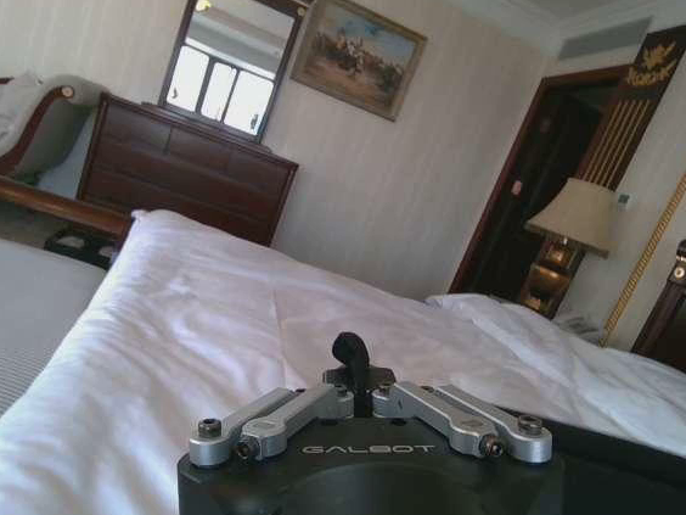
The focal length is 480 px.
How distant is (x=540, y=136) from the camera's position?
360.4cm

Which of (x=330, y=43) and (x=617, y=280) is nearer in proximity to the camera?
(x=617, y=280)

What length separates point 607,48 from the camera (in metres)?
3.088

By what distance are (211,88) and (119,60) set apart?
22.75 inches

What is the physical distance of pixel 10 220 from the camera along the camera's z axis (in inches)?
108.54

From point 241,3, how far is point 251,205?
1.289m

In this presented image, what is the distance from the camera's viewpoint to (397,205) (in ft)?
11.984

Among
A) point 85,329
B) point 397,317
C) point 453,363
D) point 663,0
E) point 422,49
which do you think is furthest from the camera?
point 422,49

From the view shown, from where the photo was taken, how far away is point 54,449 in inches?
16.27

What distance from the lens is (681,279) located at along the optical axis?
2068 millimetres

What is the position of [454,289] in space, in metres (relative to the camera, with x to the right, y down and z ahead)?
(0.881, 0.253, 3.826)

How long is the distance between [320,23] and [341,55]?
238 mm

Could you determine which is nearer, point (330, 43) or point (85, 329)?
point (85, 329)

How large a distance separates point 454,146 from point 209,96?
70.66 inches

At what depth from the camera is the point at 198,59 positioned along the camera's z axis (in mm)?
3047

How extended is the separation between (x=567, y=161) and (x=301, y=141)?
196.6 centimetres

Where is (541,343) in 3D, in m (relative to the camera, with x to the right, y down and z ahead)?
(0.615, 0.268, 1.493)

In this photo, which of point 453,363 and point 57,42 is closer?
point 453,363

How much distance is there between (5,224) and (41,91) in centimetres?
86.1

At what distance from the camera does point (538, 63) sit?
363.2 cm

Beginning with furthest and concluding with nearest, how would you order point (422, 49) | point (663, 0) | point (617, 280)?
point (422, 49) > point (663, 0) > point (617, 280)

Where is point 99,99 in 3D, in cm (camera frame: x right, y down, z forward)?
(-133.6, -86.7, 259.2)

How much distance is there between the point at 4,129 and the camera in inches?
94.54
